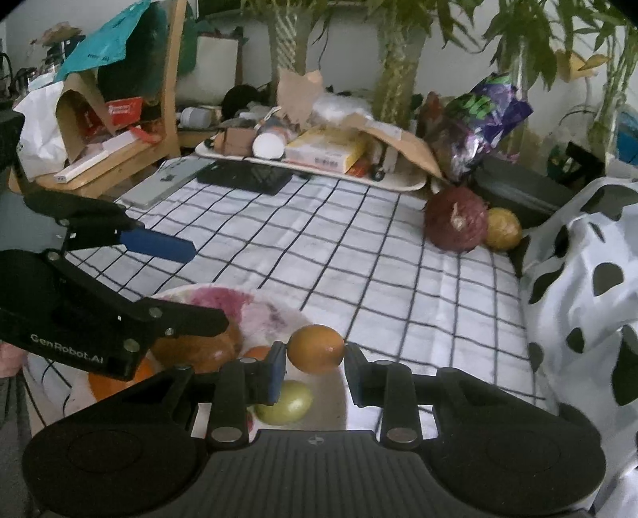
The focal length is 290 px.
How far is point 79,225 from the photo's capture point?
13.7 cm

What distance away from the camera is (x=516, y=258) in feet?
1.04

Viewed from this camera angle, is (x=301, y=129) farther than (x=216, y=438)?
Yes

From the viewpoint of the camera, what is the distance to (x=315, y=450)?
51mm

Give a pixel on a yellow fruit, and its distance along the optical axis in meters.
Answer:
(503,228), 0.310 meters

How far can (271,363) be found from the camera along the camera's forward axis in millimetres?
105

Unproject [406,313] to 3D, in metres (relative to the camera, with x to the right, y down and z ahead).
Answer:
(0.083, 0.033, 0.262)

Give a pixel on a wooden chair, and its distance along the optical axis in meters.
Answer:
(136,158), 0.705 meters

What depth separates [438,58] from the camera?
72.5cm

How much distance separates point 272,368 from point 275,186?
0.35 m

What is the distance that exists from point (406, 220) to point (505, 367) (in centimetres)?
22.2

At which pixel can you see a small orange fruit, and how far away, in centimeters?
(317, 348), 13.6 centimeters

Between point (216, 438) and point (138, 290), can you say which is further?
point (138, 290)

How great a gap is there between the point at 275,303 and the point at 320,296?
0.06 m

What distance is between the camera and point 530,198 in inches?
12.18

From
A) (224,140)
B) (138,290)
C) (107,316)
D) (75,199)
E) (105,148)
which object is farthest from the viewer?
(105,148)

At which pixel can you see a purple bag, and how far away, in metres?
[478, 119], 0.357 metres

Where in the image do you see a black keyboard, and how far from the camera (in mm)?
[245, 179], 424 mm

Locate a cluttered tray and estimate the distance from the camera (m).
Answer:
(319, 159), 0.448 m

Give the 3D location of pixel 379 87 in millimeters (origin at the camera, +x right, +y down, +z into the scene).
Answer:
(120, -354, 466)

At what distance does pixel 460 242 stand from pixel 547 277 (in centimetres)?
10.9

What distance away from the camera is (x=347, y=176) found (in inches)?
16.64

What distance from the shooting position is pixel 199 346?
0.611ft
